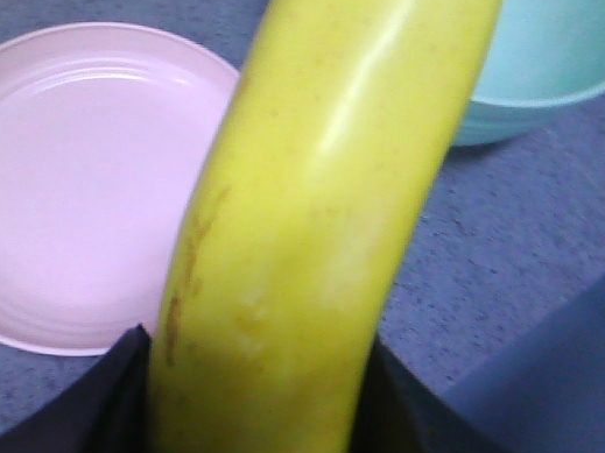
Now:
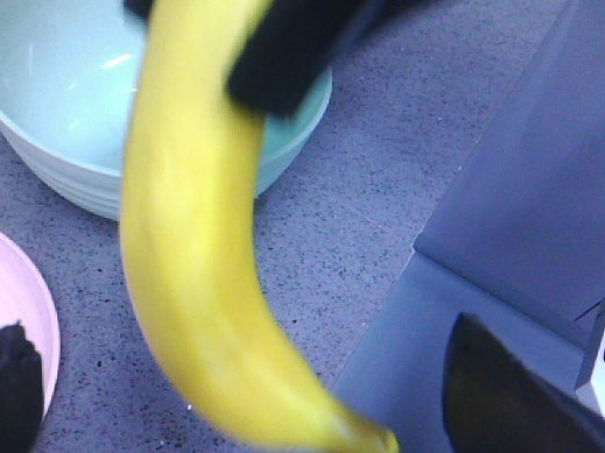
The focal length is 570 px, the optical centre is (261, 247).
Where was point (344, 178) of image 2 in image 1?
[595, 147]
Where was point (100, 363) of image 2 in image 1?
hidden
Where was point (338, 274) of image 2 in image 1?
[554, 241]
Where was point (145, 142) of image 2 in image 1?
moved
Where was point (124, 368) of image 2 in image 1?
hidden
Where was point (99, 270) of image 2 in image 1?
hidden
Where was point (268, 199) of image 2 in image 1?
[510, 145]
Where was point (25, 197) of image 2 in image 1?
hidden
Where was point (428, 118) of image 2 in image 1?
out of view
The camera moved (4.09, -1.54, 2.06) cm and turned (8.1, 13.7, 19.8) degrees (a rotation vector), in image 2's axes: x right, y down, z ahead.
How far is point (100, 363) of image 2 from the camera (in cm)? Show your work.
Match in image 1: hidden, so can't triangulate
Estimated depth ≈ 31.0 cm
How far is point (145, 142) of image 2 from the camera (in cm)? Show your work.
Match in image 1: it moved, so can't triangulate
Estimated depth ≈ 14.8 cm
